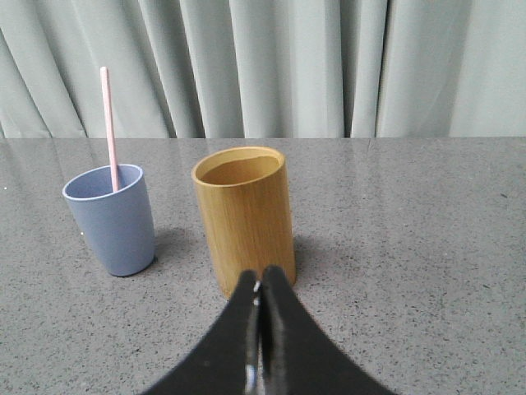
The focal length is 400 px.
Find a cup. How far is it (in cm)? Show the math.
Pixel: (116, 222)
Edges: (95, 168), (145, 267)
Span in the image = √((145 − 95)² + (267 − 168)²) = 111 px
Actual span ≈ 12.0 cm
Distance = focal length × actual span / span in the image = 400 × 12.0 / 111 = 43.2 cm
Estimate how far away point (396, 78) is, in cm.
64.3
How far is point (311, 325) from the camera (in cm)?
8.2
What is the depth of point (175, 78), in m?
0.765
